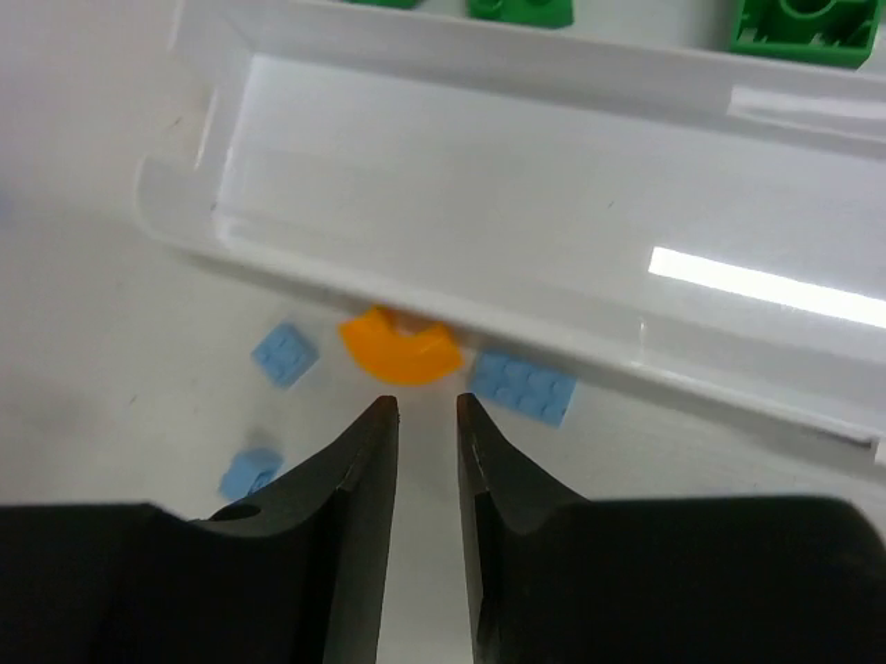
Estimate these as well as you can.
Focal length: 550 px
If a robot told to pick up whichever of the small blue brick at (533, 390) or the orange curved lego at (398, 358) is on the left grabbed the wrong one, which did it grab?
the small blue brick
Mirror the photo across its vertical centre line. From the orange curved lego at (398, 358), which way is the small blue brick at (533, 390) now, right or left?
left
